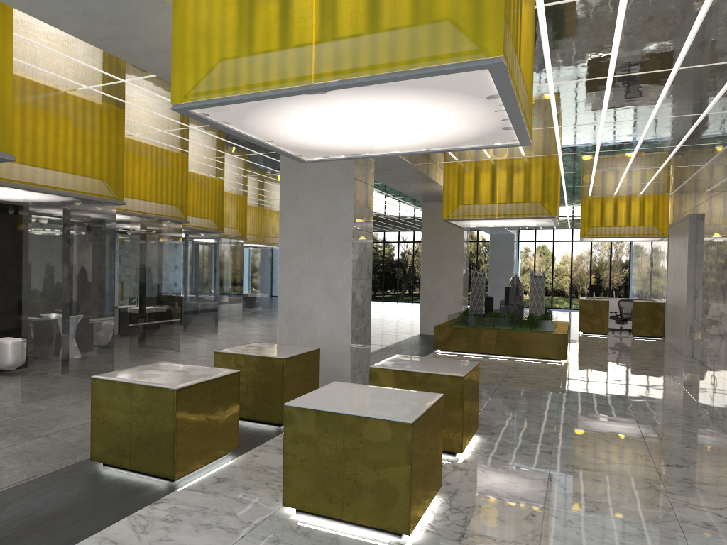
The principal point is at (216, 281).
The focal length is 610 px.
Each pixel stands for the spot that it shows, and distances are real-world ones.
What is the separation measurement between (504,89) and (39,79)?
27.2ft

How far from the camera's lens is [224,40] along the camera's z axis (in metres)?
5.82

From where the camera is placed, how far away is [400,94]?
554cm

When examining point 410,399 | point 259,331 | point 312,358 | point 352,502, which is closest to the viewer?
point 352,502

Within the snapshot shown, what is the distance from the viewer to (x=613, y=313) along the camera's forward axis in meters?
28.2

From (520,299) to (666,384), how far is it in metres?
6.05

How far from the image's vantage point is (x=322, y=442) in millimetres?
5986

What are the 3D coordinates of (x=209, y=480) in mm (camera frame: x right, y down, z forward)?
(-94, 2362, 7187)

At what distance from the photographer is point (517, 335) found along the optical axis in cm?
1793

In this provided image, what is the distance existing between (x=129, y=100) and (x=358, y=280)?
5.91m

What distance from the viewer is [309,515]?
619 cm

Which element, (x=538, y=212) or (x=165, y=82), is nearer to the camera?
(x=165, y=82)

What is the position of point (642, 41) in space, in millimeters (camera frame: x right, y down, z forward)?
(6136, -3449, 8696)

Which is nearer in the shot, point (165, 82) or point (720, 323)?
point (165, 82)

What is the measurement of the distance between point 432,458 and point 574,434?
15.5ft

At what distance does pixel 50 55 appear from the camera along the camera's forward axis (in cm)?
976

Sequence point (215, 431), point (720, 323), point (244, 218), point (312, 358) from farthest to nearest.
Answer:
point (244, 218)
point (720, 323)
point (312, 358)
point (215, 431)

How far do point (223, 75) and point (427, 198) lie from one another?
62.8 feet

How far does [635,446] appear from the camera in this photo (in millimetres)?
8978

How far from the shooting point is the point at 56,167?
448 inches

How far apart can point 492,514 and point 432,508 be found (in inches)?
23.4

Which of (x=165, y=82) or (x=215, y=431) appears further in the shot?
(x=165, y=82)

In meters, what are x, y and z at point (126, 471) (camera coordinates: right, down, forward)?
(-1.11, 2.32, 7.42)
